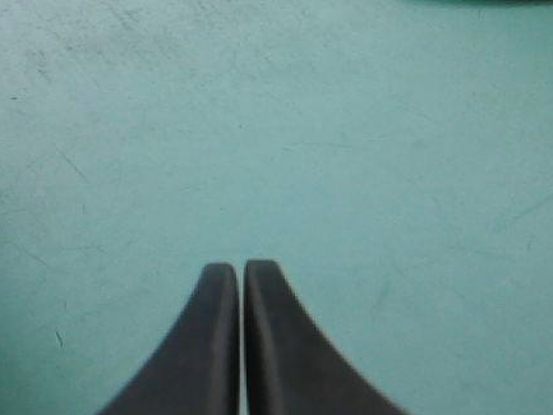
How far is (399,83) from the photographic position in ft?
1.309

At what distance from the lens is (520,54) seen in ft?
1.374

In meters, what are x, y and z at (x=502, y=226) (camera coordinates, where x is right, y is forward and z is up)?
(0.115, 0.337, -0.009)

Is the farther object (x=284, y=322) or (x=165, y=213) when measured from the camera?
(x=165, y=213)

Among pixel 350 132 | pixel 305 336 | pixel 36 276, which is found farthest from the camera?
pixel 350 132

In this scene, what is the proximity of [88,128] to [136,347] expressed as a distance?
14.1cm

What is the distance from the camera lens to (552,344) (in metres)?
0.300

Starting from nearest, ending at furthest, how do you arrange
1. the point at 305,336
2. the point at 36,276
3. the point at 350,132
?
the point at 305,336 → the point at 36,276 → the point at 350,132

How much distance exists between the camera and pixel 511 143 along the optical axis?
1.217ft

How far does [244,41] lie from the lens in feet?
1.373

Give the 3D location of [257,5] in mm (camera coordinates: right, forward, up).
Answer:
(-13, 443, 145)

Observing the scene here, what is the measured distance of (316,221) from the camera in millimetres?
333

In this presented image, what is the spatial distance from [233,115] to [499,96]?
16.4cm

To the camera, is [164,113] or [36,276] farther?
[164,113]

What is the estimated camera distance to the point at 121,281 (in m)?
0.307

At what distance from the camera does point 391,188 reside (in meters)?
0.348

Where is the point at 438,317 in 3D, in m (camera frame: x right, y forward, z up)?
(0.074, 0.305, -0.050)

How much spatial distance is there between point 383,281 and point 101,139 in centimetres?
17.6

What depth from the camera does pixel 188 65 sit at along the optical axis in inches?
15.80

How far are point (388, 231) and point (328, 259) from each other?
0.036 meters

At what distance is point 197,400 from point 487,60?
15.25 inches

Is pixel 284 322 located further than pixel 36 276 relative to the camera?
No

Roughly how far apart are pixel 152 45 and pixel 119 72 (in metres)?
0.033
